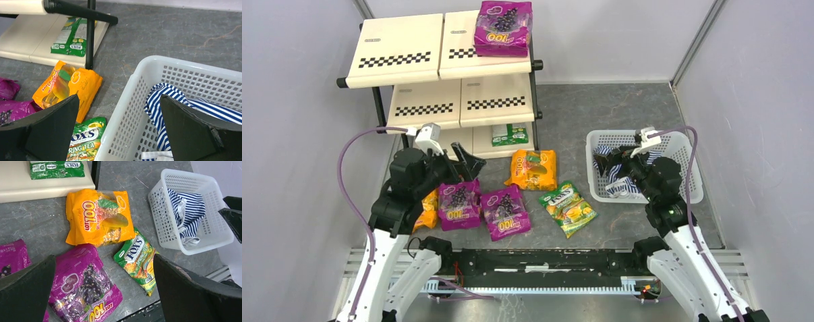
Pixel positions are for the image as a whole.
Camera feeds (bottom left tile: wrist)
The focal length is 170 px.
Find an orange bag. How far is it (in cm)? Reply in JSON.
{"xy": [99, 218], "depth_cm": 39.6}
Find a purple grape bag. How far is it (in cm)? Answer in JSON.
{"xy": [84, 290], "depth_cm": 32.6}
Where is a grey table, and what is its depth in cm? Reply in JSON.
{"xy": [15, 227], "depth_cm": 35.5}
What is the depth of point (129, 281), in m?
0.48
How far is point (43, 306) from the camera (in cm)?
11.9
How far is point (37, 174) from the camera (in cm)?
37.2
